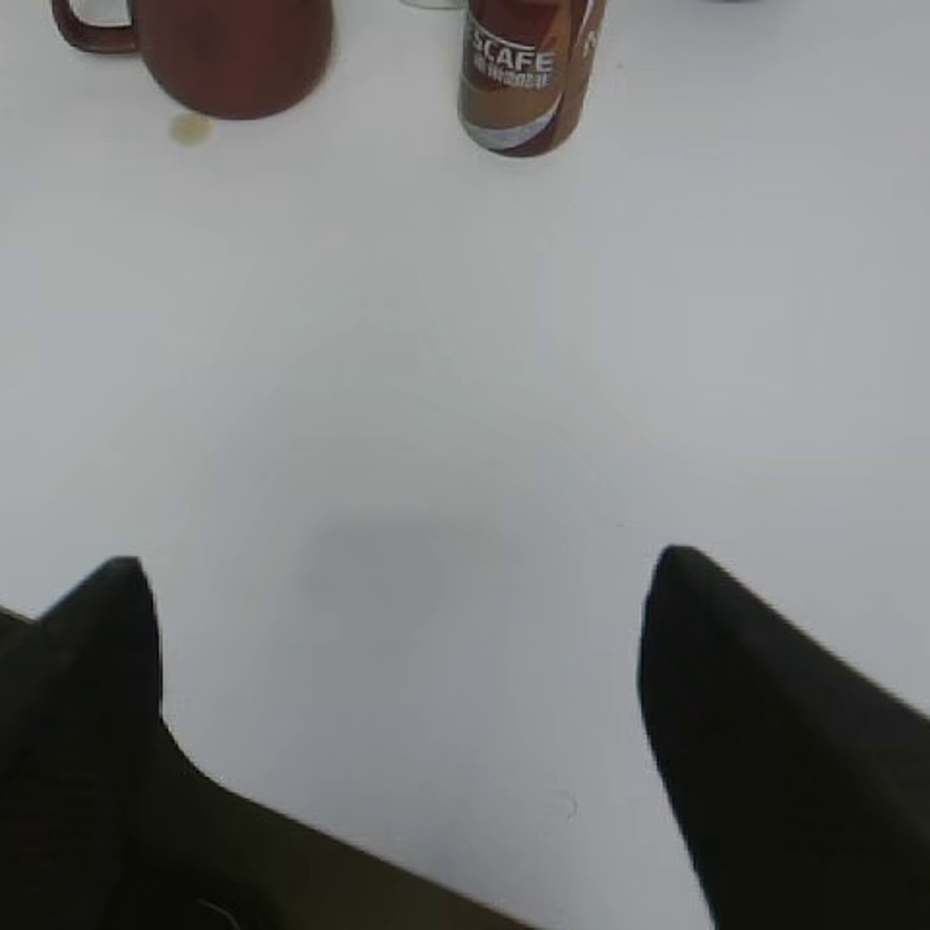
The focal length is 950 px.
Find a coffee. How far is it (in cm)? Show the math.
Position in the image: (522, 74)
Edge pixels: (459, 71), (589, 81)
Apparent size = sqrt((589 - 459)^2 + (81 - 71)^2) = 130 px
Physical size ≈ 5.6 cm
Distance from the camera = focal length * physical size / apparent size = 950 * 5.6 / 130 = 40.9 cm
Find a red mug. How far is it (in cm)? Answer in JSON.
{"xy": [229, 51], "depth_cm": 40.4}
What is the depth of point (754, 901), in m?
0.091
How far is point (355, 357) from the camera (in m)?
0.386
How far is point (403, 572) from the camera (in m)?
0.347
